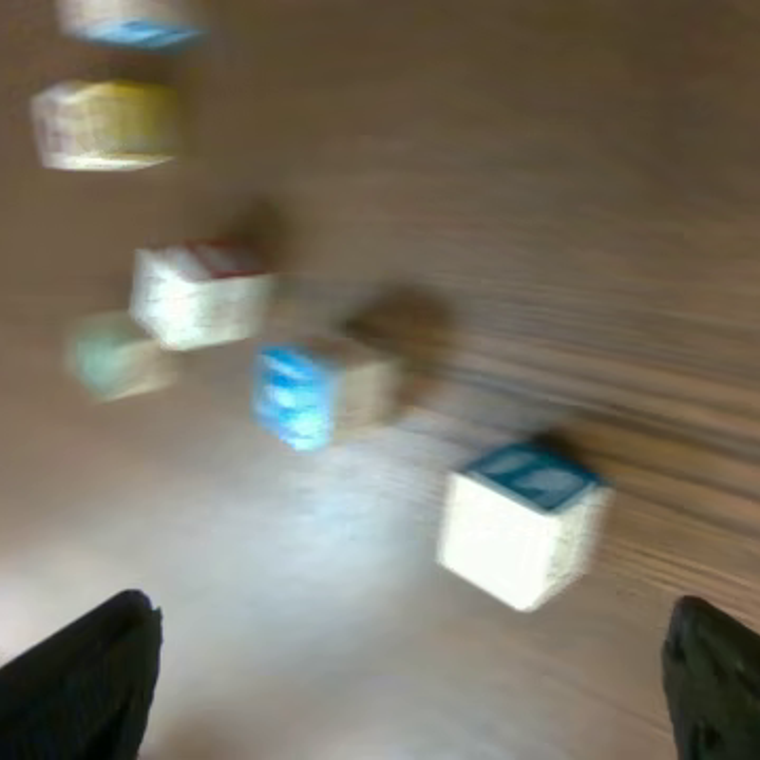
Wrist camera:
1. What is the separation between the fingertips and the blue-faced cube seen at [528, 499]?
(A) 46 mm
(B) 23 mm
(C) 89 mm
(C) 89 mm
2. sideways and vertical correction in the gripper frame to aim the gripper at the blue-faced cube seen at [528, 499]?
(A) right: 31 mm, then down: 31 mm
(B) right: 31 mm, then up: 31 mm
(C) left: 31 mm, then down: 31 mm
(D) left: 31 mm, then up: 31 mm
(A) right: 31 mm, then down: 31 mm
